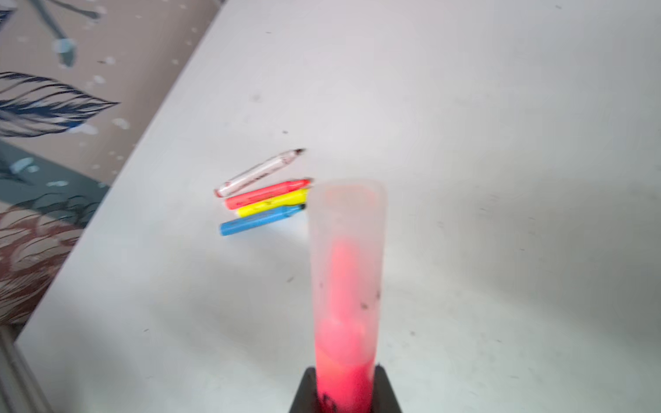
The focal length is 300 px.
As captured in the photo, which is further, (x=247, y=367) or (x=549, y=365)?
(x=247, y=367)

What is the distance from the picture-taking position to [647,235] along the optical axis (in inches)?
8.08

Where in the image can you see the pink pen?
(346, 300)

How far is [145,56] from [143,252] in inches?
15.11

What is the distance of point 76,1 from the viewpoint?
0.507 m

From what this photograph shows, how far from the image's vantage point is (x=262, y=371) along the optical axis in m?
0.297

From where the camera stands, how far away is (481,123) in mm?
292

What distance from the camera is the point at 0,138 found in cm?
48.1

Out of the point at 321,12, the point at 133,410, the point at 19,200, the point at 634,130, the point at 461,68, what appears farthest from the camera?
the point at 19,200

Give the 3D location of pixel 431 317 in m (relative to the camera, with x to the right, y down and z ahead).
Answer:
(0.087, 0.089, 0.248)

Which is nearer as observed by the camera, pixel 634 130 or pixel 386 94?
pixel 634 130

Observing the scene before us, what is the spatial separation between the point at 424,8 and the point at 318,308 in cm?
42.9

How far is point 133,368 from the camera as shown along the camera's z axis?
0.372 meters

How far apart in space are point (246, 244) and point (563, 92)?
366 millimetres

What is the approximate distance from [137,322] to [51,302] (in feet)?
0.733

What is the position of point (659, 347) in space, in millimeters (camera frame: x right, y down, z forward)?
(218, 88, 182)

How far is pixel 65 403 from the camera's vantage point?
40.0 centimetres

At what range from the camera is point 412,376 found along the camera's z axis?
238 millimetres
